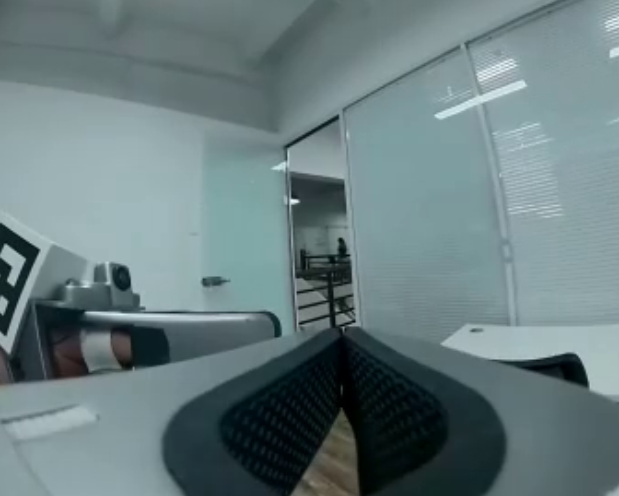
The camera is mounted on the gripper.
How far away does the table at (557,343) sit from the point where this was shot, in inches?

38.2 in.

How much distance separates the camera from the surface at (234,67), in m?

2.730 m.

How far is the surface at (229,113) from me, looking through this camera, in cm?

271.3 cm.

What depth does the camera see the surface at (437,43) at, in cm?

148.9 cm.

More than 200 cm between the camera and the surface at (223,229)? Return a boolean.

True

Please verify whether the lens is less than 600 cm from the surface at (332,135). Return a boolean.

True

